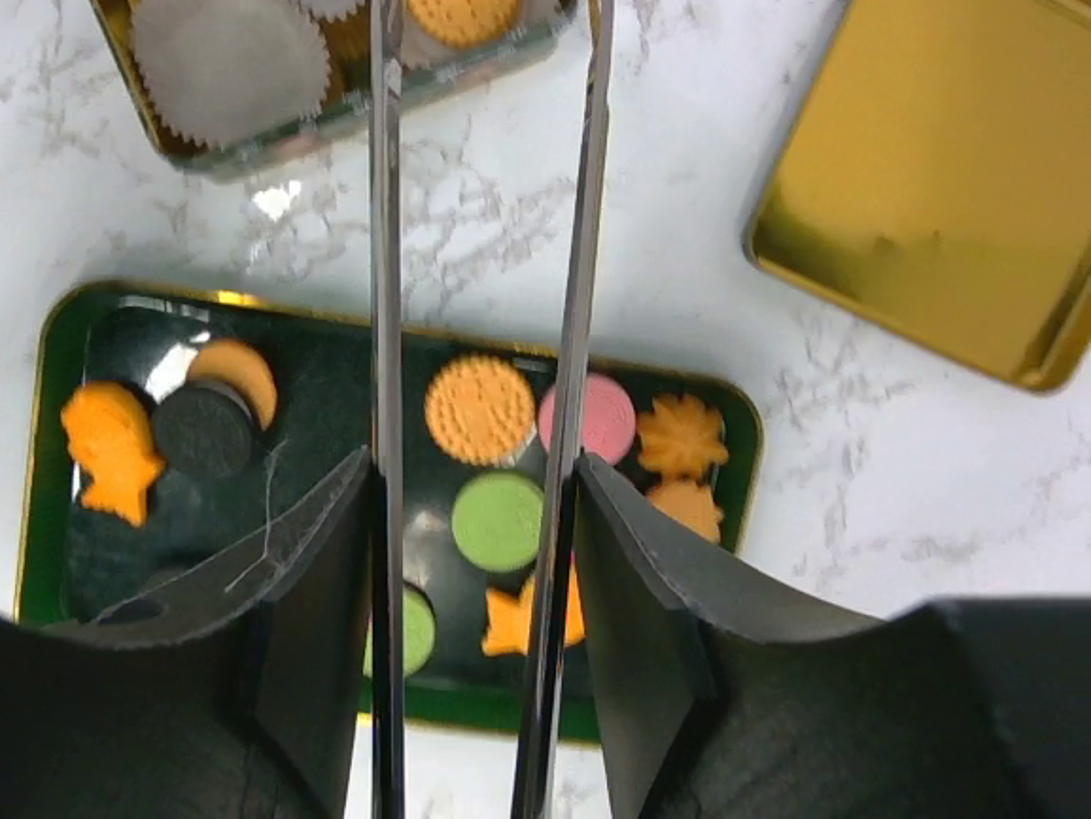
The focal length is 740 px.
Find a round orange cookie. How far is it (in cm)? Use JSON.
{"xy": [479, 407], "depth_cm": 32.8}
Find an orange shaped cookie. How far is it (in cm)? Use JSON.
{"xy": [681, 432], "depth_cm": 33.6}
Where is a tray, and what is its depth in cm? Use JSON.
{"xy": [118, 331], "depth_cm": 32.5}
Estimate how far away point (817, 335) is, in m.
0.350
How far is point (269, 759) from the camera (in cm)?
7.1
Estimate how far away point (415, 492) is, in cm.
34.2
